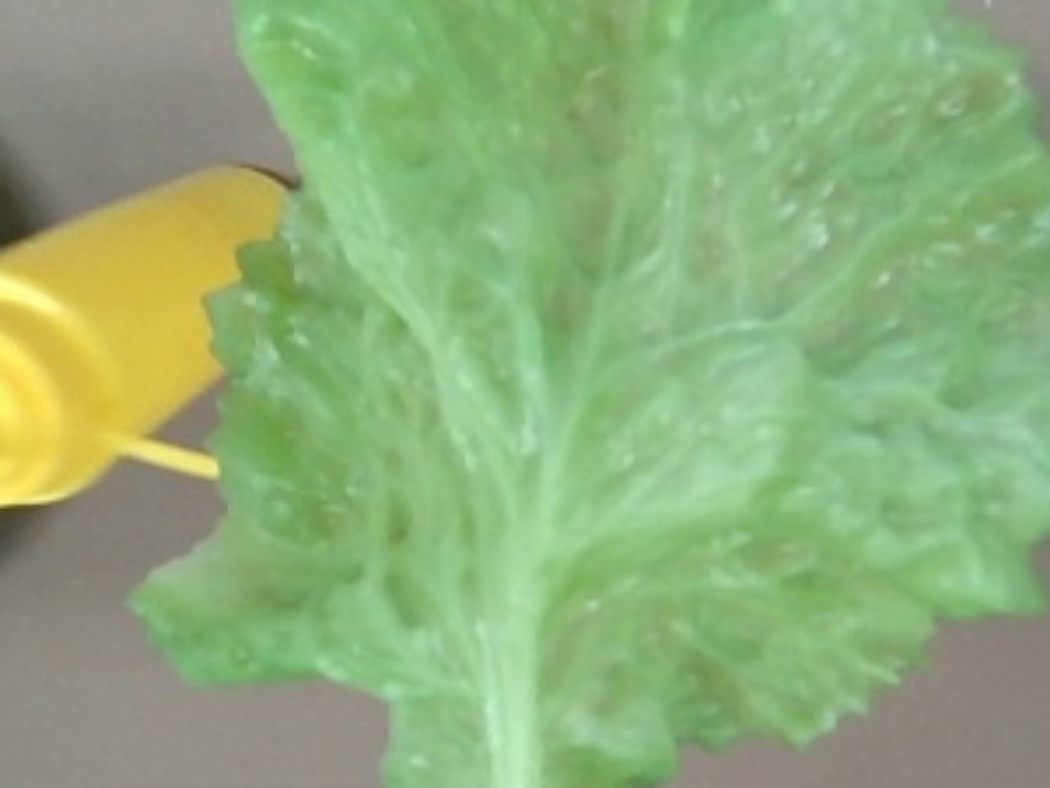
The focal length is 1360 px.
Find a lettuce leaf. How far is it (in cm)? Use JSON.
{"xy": [677, 344], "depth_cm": 16.1}
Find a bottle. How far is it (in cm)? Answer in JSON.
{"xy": [40, 362], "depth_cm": 24.5}
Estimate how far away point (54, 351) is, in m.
0.25
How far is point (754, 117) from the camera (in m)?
0.16
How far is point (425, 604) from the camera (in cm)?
16.6
